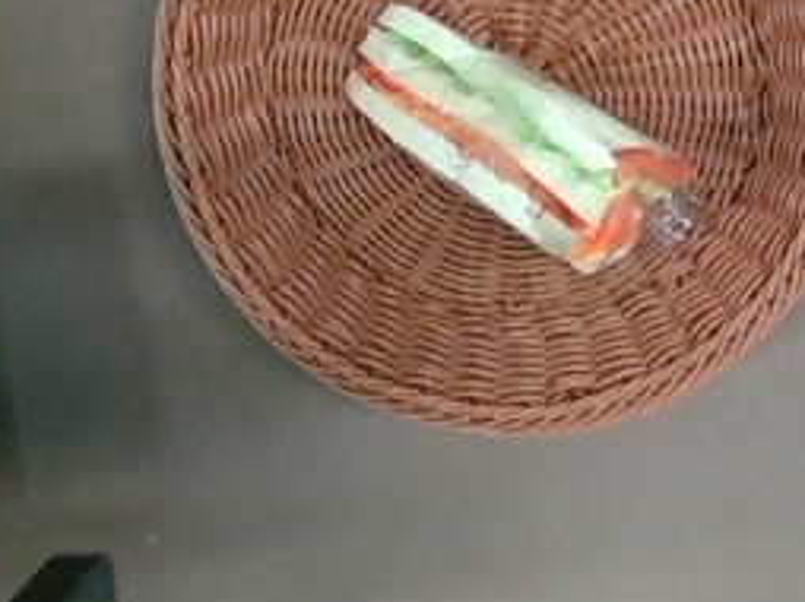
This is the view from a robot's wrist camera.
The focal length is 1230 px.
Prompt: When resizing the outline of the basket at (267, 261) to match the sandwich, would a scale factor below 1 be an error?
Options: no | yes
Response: no

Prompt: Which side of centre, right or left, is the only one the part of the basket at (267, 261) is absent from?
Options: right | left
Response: right

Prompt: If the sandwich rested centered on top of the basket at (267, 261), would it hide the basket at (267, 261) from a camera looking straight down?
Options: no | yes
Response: no

